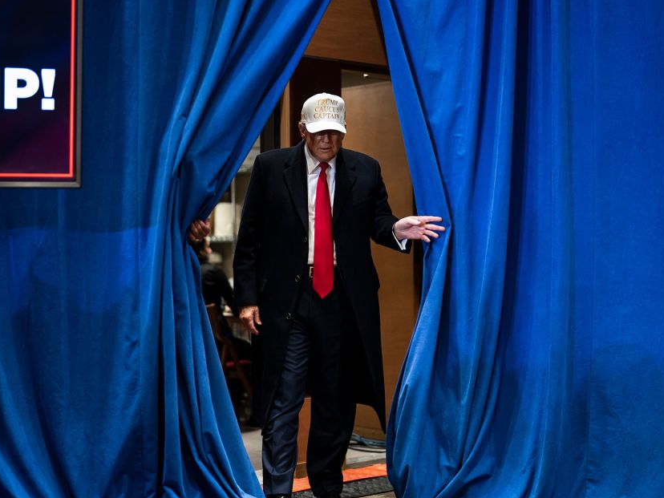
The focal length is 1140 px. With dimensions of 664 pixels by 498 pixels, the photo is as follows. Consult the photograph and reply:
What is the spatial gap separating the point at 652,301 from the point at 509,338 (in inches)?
20.5

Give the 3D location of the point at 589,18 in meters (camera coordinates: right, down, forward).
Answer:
(0.86, -0.77, 3.84)

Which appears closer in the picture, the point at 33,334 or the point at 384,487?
the point at 33,334

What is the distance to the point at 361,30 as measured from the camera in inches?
204

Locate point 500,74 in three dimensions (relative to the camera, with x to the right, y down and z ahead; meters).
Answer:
(0.59, -0.60, 3.97)

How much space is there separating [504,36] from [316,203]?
88cm

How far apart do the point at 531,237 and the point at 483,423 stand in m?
0.66

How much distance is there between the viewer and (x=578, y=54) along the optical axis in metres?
3.86

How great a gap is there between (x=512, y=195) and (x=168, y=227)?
1.21 metres

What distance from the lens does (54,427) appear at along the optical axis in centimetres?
352

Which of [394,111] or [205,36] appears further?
[394,111]

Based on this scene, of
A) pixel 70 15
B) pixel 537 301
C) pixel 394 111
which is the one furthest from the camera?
pixel 394 111

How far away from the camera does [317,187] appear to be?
4160mm

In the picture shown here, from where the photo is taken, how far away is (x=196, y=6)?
12.2 feet

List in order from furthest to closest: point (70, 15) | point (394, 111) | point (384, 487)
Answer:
point (394, 111) → point (384, 487) → point (70, 15)

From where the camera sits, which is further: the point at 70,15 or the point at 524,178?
the point at 524,178

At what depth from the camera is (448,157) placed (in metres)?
4.05

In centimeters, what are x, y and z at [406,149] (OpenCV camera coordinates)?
(27, -35, 406)

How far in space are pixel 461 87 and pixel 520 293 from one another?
29.7 inches

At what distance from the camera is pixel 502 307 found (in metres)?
3.97

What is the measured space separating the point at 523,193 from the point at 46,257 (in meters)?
1.63

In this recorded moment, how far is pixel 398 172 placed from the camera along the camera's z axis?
600 centimetres

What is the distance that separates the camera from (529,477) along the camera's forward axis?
383cm
